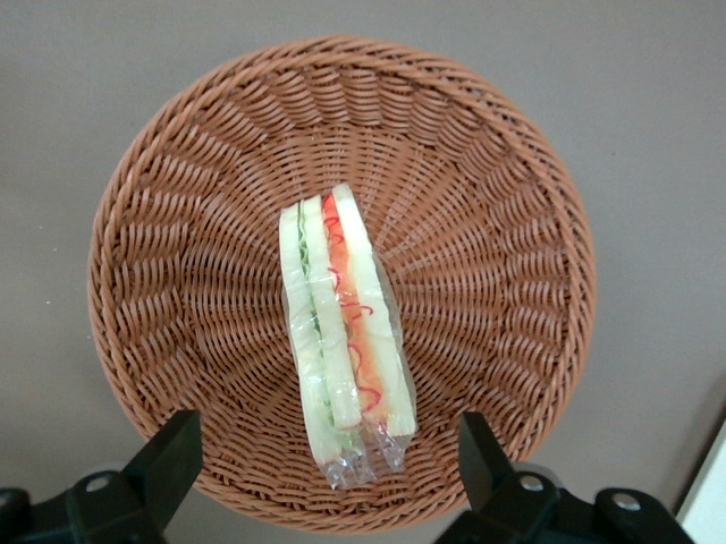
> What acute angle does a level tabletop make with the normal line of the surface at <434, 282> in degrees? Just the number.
86
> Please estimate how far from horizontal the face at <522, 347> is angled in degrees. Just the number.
66
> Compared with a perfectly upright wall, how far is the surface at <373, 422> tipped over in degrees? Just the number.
70
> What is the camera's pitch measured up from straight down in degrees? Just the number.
8
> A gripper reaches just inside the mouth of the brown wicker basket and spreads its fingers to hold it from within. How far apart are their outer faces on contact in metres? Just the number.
0.273
